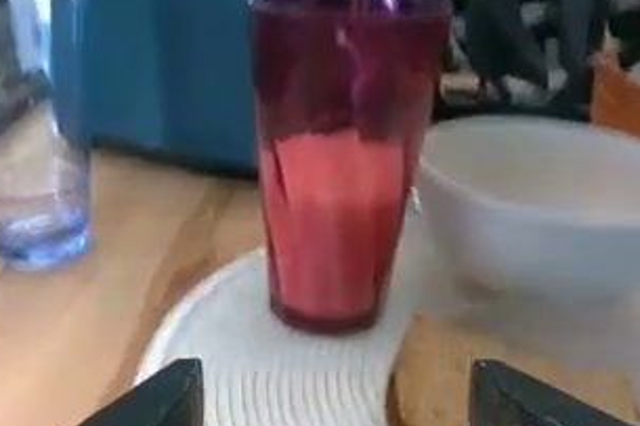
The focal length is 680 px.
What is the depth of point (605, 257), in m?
0.33
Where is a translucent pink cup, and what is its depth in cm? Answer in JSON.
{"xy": [347, 38], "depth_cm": 26.2}
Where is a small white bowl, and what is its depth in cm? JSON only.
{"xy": [594, 238], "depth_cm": 32.4}
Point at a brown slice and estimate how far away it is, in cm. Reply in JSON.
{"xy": [441, 345], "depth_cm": 30.0}
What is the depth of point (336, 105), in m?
0.28
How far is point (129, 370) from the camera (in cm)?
32.0
